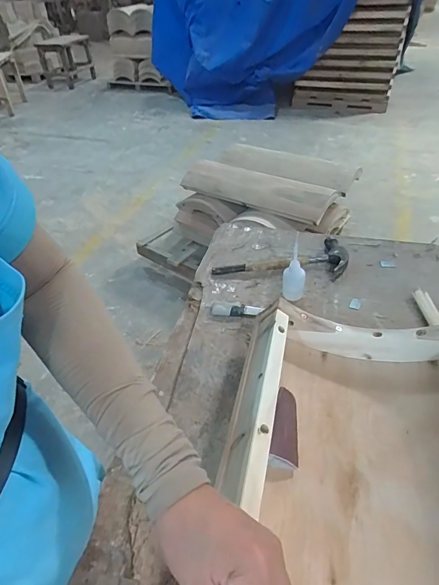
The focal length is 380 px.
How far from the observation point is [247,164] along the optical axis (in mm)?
2179

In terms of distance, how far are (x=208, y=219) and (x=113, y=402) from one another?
5.258ft

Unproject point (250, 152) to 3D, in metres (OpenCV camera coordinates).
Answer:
(0.175, -0.798, 2.150)

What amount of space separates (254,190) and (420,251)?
109.2 cm

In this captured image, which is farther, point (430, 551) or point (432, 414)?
point (432, 414)

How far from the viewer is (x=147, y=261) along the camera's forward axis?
205.7 cm

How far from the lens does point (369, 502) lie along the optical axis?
37.4 centimetres

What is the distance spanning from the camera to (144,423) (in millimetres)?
281

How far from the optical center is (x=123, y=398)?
0.290m

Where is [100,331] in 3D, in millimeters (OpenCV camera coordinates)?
(-101, 33, 320)

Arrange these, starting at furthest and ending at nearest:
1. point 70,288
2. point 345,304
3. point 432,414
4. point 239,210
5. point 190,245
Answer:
point 190,245, point 239,210, point 345,304, point 432,414, point 70,288

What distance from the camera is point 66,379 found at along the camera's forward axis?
12.21 inches

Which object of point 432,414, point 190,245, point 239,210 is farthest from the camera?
point 190,245

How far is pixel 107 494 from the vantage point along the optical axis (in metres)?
0.403

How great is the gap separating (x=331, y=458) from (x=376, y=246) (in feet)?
1.386

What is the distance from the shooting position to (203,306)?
0.602 m

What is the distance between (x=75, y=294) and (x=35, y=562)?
0.193 m

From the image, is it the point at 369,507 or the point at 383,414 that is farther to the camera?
the point at 383,414

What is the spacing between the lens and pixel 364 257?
0.685 metres

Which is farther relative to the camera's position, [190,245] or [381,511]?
[190,245]

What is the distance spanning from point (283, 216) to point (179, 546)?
1511 mm

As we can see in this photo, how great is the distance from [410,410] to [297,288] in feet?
0.782

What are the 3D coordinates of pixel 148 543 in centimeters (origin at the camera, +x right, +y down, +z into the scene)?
(-6.9, 24.3, 36.3)
